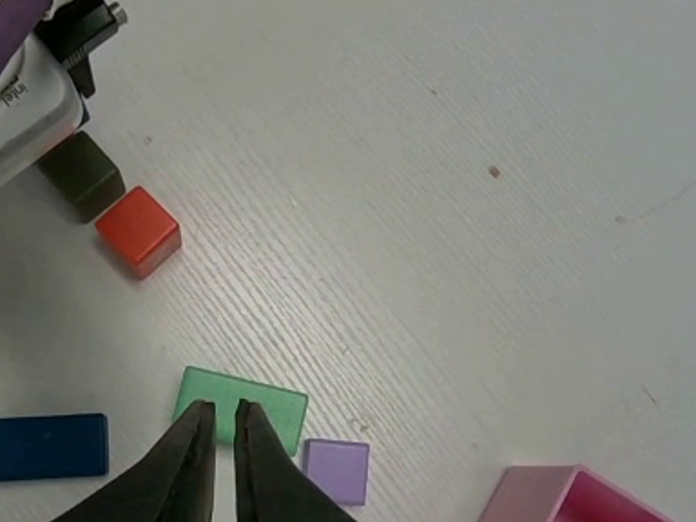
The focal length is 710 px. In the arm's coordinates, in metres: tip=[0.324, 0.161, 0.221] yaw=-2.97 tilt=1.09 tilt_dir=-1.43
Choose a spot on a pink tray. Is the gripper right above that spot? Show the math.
Pink tray: at (579, 510)
Spot straight below the gripper: (226, 419)
Gap right in the image ~ 0.177 m
Gap up in the image ~ -0.025 m
Image right, in the arm's axes = (cos(yaw), sin(yaw)) = (cos(-2.97), sin(-2.97)) = (-0.985, -0.171)
Image up, in the arm's axes = (-sin(yaw), cos(yaw)) = (0.171, -0.985)
Move = gap right * image right + gap up * image up = 0.177 * (-0.985, -0.171) + (-0.025) * (0.171, -0.985) = (-0.179, -0.006) m
Target = tip + move = (0.324, 0.161) + (-0.179, -0.006) = (0.145, 0.155) m
Length of the move = sqrt((-0.179)**2 + (-0.006)**2) = 0.179 m
Lined up (within 0.02 m)? 0.179 >= 0.02, so no
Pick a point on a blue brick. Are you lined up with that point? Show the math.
Blue brick: at (60, 446)
Spot straight below the gripper: (226, 419)
Gap right in the image ~ -0.074 m
Gap up in the image ~ 0.004 m
Image right, in the arm's axes = (cos(yaw), sin(yaw)) = (cos(-2.97), sin(-2.97)) = (-0.985, -0.171)
Image up, in the arm's axes = (-sin(yaw), cos(yaw)) = (0.171, -0.985)
Move = gap right * image right + gap up * image up = -0.074 * (-0.985, -0.171) + 0.004 * (0.171, -0.985) = (0.074, 0.009) m
Target = tip + move = (0.324, 0.161) + (0.074, 0.009) = (0.398, 0.170) m
Length of the move = sqrt(0.074**2 + 0.009**2) = 0.075 m
Lined up (within 0.02 m)? 0.075 >= 0.02, so no
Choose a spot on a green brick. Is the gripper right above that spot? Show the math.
Green brick: at (285, 406)
Spot straight below the gripper: (226, 419)
Gap right in the image ~ 0.030 m
Gap up in the image ~ 0.022 m
Image right, in the arm's axes = (cos(yaw), sin(yaw)) = (cos(-2.97), sin(-2.97)) = (-0.985, -0.171)
Image up, in the arm's axes = (-sin(yaw), cos(yaw)) = (0.171, -0.985)
Move = gap right * image right + gap up * image up = 0.030 * (-0.985, -0.171) + 0.022 * (0.171, -0.985) = (-0.026, -0.027) m
Target = tip + move = (0.324, 0.161) + (-0.026, -0.027) = (0.298, 0.134) m
Length of the move = sqrt((-0.026)**2 + (-0.027)**2) = 0.037 m
Lined up (within 0.02 m)? 0.037 >= 0.02, so no
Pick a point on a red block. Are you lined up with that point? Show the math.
Red block: at (136, 225)
Spot straight below the gripper: (226, 419)
Gap right in the image ~ -0.041 m
Gap up in the image ~ 0.108 m
Image right, in the arm's axes = (cos(yaw), sin(yaw)) = (cos(-2.97), sin(-2.97)) = (-0.985, -0.171)
Image up, in the arm's axes = (-sin(yaw), cos(yaw)) = (0.171, -0.985)
Move = gap right * image right + gap up * image up = -0.041 * (-0.985, -0.171) + 0.108 * (0.171, -0.985) = (0.059, -0.099) m
Target = tip + move = (0.324, 0.161) + (0.059, -0.099) = (0.383, 0.062) m
Length of the move = sqrt(0.059**2 + (-0.099)**2) = 0.115 m
Lined up (within 0.02 m)? 0.115 >= 0.02, so no
